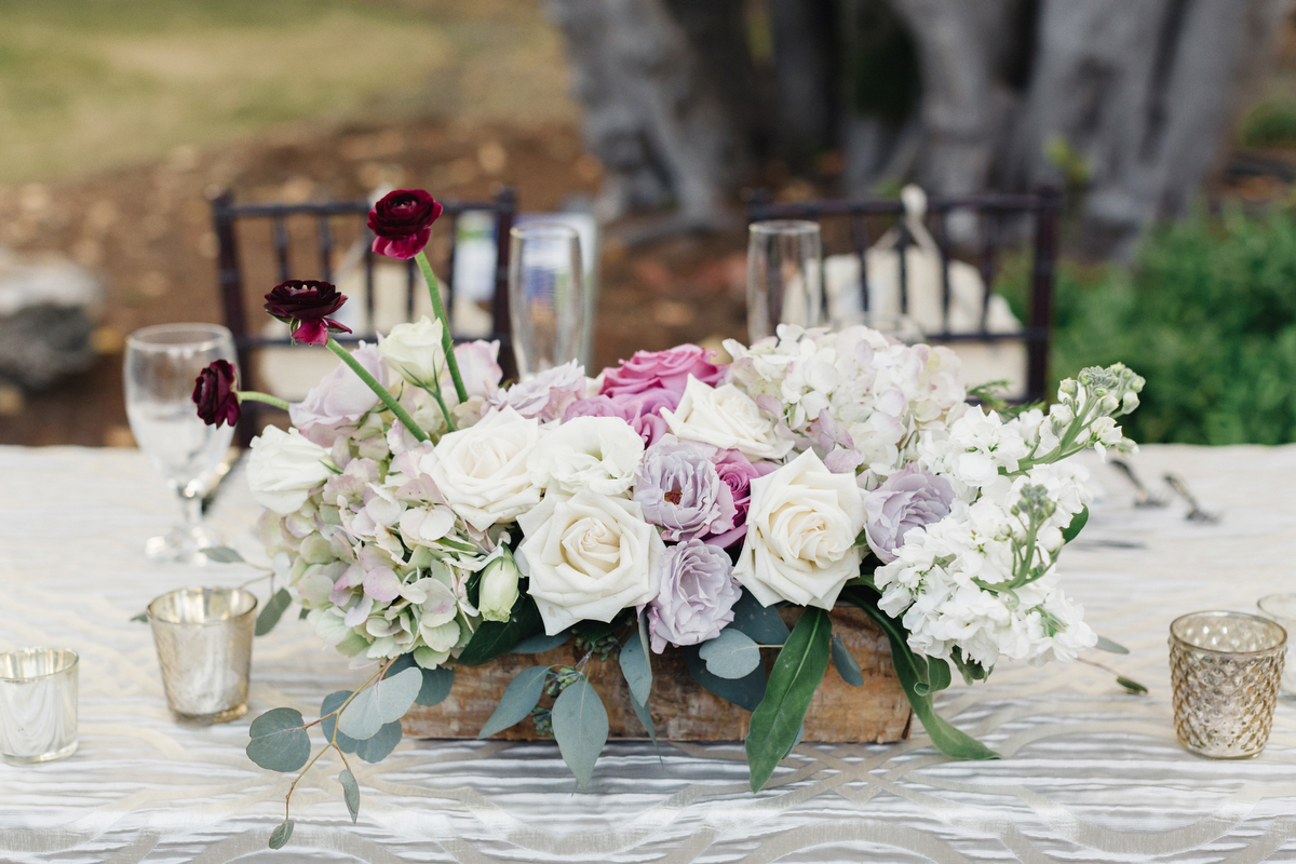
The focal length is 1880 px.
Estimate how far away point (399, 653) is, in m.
0.966
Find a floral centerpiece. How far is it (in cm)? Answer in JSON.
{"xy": [655, 521], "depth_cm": 96.0}
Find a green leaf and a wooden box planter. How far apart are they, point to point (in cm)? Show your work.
Green leaf: pixel (788, 694), depth: about 96.1 cm
Wooden box planter: pixel (689, 696), depth: about 101.4 cm
Difference across the image: about 5.0 cm
Depth difference = 101.4 - 96.1 = 5.3 cm
Straight-line distance = sqrt(difference across the image^2 + depth difference^2) = sqrt(5.0^2 + 5.3^2) = 7.3 cm
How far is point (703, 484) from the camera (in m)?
0.964
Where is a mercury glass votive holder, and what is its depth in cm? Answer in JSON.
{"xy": [1225, 682], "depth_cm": 98.4}
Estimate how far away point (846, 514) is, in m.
0.953
